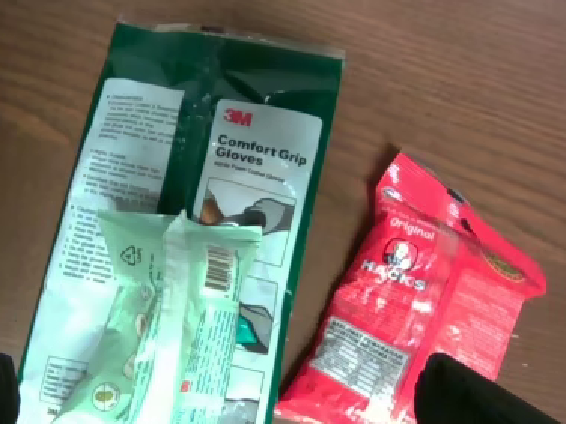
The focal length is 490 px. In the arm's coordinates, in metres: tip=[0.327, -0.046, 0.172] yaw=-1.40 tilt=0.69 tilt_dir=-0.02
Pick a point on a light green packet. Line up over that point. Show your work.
Light green packet: at (143, 405)
Going straight down, the gripper lands at: (165, 344)
Error right in the picture: about -0.009 m
Error up in the picture: about -0.026 m
Picture right, in the arm's axes = (cos(yaw), sin(yaw)) = (cos(-1.40), sin(-1.40)) = (0.170, -0.985)
Picture up, in the arm's axes = (-sin(yaw), cos(yaw)) = (0.985, 0.170)
Move = error right * picture right + error up * picture up = -0.009 * (0.170, -0.985) + (-0.026) * (0.985, 0.170) = (-0.027, 0.004) m
New position = tip + move = (0.327, -0.046) + (-0.027, 0.004) = (0.300, -0.042) m
Distance to move = sqrt((-0.027)^2 + 0.004^2) = 0.027 m
Lined up to begin with (within 0.02 m)? 0.027 >= 0.02, so no
